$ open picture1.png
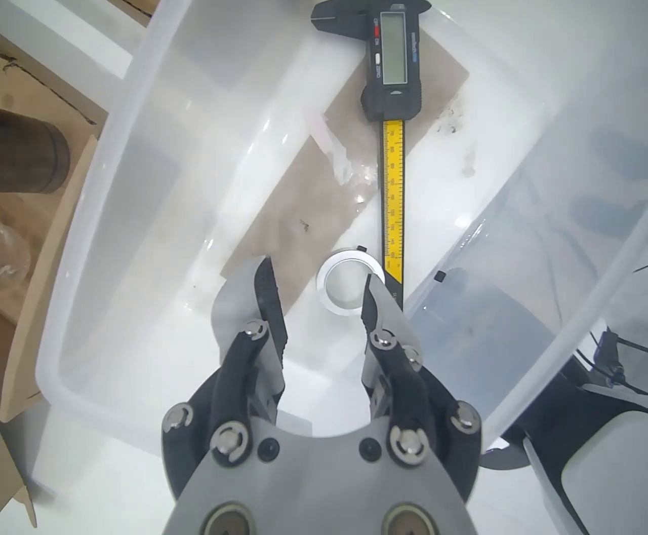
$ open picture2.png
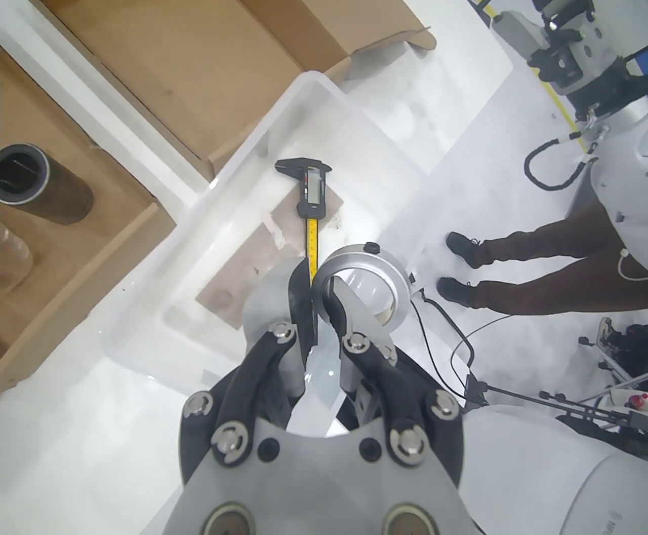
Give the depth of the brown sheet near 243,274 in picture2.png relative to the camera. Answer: Roughly 0.285 metres.
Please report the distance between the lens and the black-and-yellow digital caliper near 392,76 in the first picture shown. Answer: Roughly 0.137 metres from the viewpoint.
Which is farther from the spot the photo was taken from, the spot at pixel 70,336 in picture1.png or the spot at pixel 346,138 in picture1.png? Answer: the spot at pixel 346,138 in picture1.png
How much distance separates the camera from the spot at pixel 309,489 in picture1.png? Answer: It's roughly 0.051 metres from the lens.
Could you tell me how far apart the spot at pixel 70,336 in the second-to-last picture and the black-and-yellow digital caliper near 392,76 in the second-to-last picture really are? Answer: About 0.212 metres.
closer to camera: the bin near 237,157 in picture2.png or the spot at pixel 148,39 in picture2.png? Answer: Closer: the bin near 237,157 in picture2.png
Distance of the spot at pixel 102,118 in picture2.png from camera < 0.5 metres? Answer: Yes
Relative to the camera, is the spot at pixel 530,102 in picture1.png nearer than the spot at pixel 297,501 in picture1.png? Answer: No
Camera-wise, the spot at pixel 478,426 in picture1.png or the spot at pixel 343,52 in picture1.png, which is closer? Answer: The spot at pixel 478,426 in picture1.png is nearer.
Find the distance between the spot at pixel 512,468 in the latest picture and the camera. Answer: It's 0.319 metres away.
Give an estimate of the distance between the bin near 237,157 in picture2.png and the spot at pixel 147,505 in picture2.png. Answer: Best guess: 0.374 metres.
